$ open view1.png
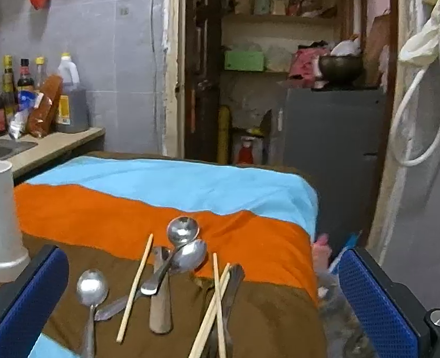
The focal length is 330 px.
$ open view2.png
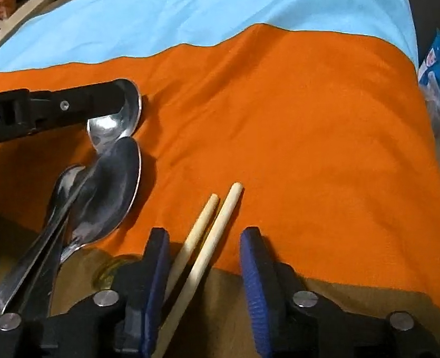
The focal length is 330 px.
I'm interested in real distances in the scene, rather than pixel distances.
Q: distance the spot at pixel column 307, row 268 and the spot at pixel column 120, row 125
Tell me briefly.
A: approx 12.4cm
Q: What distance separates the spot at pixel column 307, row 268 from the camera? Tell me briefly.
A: Estimated at 11.2cm.
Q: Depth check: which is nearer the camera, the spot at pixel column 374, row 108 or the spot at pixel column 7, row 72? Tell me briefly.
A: The spot at pixel column 374, row 108 sits closer.
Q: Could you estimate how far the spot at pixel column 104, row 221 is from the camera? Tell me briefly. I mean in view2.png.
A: About 14.3cm.
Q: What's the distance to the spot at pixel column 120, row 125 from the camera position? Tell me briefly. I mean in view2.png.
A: 17.4cm.
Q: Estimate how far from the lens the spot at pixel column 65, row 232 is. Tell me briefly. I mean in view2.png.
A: That's 14.8cm.
